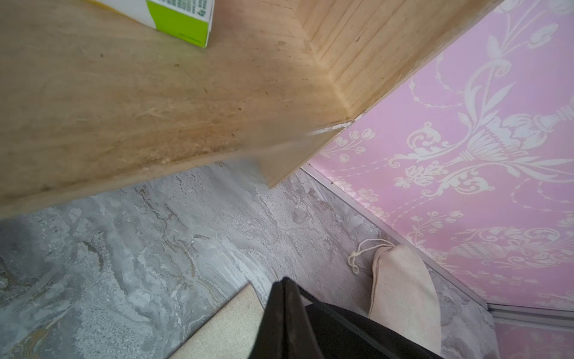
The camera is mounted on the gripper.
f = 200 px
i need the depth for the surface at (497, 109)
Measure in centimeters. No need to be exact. 27
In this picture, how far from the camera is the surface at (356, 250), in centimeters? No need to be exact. 44
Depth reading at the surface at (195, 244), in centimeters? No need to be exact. 29
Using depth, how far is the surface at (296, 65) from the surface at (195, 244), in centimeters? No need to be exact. 26
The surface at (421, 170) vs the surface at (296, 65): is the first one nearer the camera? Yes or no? No.
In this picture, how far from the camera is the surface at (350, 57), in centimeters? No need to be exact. 20
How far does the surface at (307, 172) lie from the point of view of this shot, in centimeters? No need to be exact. 46
